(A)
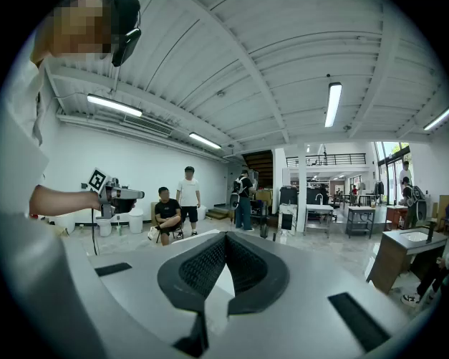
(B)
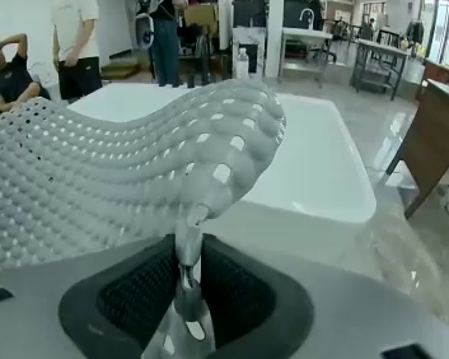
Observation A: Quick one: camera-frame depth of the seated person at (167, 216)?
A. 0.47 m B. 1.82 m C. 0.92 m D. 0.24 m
B. 1.82 m
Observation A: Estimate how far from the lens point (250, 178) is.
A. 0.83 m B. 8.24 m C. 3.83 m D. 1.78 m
C. 3.83 m
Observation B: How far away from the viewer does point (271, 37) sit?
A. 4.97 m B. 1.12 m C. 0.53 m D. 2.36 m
D. 2.36 m
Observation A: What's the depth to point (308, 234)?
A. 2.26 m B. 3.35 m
A. 2.26 m
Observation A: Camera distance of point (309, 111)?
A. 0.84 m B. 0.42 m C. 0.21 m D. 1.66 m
D. 1.66 m
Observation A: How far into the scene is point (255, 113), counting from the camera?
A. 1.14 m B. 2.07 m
B. 2.07 m
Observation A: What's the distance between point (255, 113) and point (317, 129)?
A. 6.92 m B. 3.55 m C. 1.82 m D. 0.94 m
C. 1.82 m
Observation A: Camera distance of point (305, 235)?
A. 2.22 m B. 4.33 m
A. 2.22 m
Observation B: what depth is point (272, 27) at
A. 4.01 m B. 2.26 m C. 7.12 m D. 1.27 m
B. 2.26 m
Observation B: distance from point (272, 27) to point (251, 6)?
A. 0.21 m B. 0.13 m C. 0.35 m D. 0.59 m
D. 0.59 m
